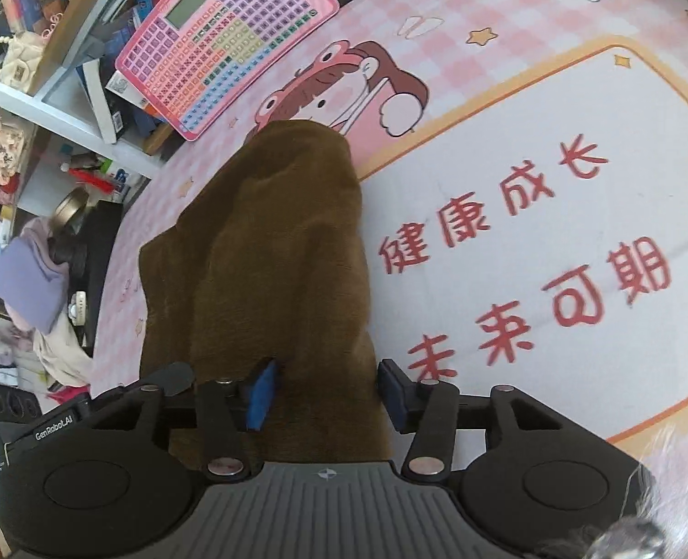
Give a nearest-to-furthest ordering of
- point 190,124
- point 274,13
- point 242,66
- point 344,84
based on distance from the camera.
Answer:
1. point 344,84
2. point 274,13
3. point 242,66
4. point 190,124

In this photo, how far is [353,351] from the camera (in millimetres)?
127

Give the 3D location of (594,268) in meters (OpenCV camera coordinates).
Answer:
(0.110, -0.005, 0.119)

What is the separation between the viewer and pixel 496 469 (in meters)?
0.05

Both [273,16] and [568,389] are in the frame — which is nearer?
[568,389]

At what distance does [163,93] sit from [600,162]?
55.3 centimetres

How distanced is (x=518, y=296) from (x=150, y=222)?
53.7 centimetres

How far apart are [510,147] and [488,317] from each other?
94 millimetres

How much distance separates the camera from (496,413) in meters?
0.07

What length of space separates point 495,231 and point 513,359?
6.2cm

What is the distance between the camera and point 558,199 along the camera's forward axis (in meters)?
0.14

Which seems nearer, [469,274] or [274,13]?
[469,274]

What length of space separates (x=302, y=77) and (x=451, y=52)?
7.22 inches

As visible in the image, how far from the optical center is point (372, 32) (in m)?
0.28

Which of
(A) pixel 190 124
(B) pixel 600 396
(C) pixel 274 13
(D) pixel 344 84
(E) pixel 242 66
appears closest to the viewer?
(B) pixel 600 396

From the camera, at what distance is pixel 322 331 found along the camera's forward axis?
0.443 feet

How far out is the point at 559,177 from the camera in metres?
0.14

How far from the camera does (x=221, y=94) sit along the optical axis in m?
0.43

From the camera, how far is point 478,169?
170 millimetres

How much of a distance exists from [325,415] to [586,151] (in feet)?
0.57

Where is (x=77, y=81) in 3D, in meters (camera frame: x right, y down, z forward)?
(-0.557, -0.430, 0.463)

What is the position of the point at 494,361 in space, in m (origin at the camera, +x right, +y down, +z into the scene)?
(0.066, 0.035, 0.136)

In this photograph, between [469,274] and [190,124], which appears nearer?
[469,274]
